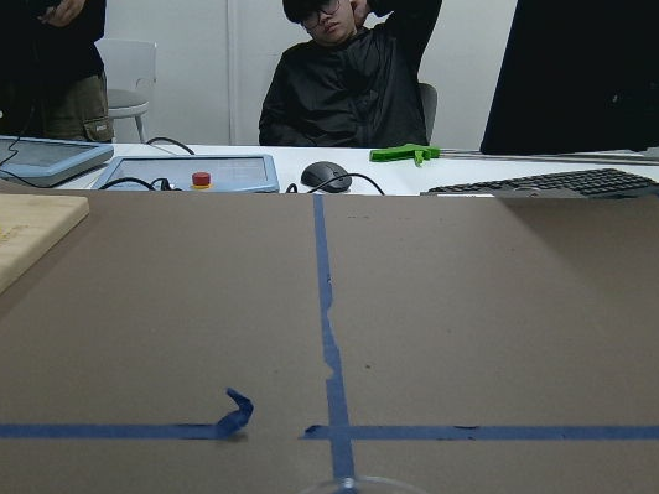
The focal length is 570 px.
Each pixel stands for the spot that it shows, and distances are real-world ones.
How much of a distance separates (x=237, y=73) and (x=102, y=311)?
2207 mm

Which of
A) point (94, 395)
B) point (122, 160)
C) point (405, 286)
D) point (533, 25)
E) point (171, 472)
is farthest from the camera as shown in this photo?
point (122, 160)

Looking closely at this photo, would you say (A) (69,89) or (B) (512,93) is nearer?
(B) (512,93)

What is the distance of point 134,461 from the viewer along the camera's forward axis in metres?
0.265

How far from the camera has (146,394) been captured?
31.1 cm

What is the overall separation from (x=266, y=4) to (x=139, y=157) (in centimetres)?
153.2

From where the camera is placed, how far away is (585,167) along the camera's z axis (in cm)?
122.6

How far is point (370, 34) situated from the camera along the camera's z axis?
70.26 inches

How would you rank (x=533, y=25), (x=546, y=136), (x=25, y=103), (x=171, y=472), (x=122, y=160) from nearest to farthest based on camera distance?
(x=171, y=472)
(x=533, y=25)
(x=546, y=136)
(x=122, y=160)
(x=25, y=103)

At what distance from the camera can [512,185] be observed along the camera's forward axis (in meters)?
1.037

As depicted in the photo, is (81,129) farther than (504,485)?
Yes

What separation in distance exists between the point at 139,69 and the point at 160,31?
0.264m

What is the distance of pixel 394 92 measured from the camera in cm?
170.5

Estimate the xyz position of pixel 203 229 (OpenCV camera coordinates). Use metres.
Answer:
(-0.120, -0.017, 0.542)

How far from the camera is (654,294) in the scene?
1.496 ft

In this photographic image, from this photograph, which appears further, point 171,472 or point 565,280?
point 565,280

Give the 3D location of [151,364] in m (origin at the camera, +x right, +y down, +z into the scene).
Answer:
(-0.106, 0.070, 0.337)

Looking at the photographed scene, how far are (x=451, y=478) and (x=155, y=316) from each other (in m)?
0.222

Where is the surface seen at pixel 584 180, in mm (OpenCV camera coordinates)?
(473, -124, 1082)

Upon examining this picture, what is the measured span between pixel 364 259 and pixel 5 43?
54.66 inches

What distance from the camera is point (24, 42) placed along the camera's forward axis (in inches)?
56.97

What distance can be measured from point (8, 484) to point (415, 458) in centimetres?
18.6

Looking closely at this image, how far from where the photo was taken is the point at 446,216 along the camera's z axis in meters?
0.607
